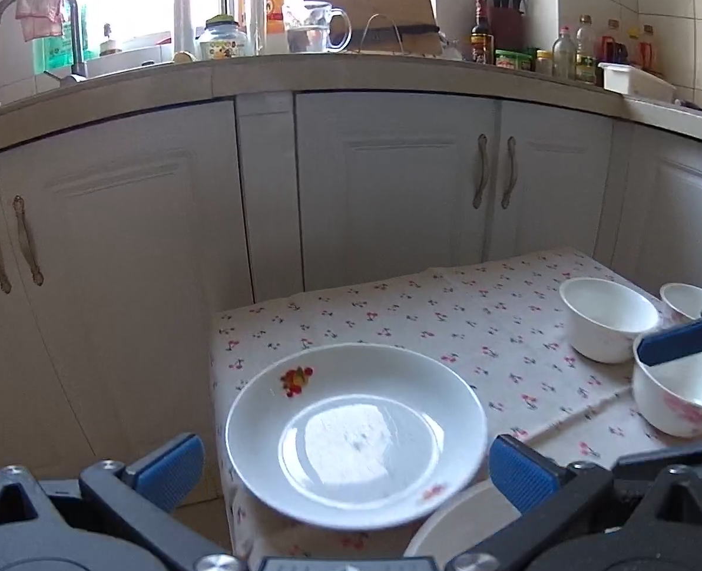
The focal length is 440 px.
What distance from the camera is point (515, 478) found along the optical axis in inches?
4.28

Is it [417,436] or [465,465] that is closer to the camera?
[465,465]

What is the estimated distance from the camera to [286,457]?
29.5 centimetres

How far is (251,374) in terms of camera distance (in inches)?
15.05

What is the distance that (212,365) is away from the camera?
0.411m

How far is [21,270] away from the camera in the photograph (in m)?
0.524

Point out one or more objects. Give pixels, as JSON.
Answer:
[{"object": "plain bowl", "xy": [609, 317]}]

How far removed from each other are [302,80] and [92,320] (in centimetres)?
47.8

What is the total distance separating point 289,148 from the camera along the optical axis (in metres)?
0.630

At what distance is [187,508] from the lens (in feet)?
2.666

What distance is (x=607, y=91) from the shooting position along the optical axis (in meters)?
0.755

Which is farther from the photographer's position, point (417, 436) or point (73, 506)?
point (417, 436)

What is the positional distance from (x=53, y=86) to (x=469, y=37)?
1106 millimetres

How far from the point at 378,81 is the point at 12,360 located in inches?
28.64

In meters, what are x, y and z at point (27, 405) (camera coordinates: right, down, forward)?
(-0.571, 0.193, 0.599)

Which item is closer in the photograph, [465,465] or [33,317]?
[465,465]

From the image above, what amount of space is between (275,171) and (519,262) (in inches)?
14.94

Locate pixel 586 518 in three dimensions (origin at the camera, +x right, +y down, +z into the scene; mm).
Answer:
(49, 46, 71)
